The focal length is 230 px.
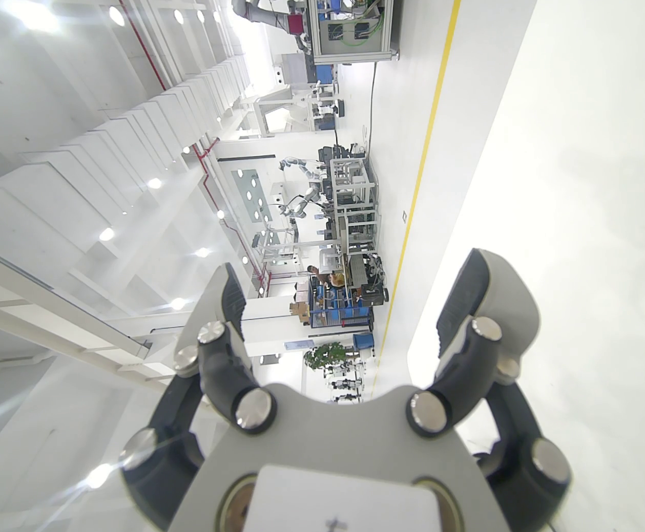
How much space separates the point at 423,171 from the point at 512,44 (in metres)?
1.161

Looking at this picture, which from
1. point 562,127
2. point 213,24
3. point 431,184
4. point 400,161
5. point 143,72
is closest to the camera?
point 562,127

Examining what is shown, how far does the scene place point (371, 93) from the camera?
3.489m

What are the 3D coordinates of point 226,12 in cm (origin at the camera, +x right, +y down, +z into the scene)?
(-231.5, -621.0, 532.8)

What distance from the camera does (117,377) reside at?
5.059 metres

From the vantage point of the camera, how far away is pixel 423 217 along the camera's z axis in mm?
2223

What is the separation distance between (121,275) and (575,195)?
5591mm

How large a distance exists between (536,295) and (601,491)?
17.6 cm

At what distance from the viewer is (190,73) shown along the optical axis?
213.07 inches

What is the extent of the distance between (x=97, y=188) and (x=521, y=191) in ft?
15.851

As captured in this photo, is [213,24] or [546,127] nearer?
[546,127]

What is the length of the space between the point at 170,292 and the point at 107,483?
3.288 meters

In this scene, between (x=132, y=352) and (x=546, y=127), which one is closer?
(x=546, y=127)

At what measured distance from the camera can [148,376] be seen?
18.524 ft

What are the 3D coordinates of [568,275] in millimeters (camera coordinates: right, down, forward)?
(238, 9, 198)

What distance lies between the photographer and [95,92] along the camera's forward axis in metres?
4.057

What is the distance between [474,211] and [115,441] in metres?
6.840

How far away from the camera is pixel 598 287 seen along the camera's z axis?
0.575 ft

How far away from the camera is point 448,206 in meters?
1.716

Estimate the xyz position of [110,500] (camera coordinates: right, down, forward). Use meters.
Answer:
(-3.437, 3.818, 4.351)

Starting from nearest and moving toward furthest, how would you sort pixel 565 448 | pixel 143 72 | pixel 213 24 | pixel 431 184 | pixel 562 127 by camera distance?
pixel 562 127
pixel 565 448
pixel 431 184
pixel 143 72
pixel 213 24

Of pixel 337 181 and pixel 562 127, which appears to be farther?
pixel 337 181

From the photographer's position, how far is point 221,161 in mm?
6617
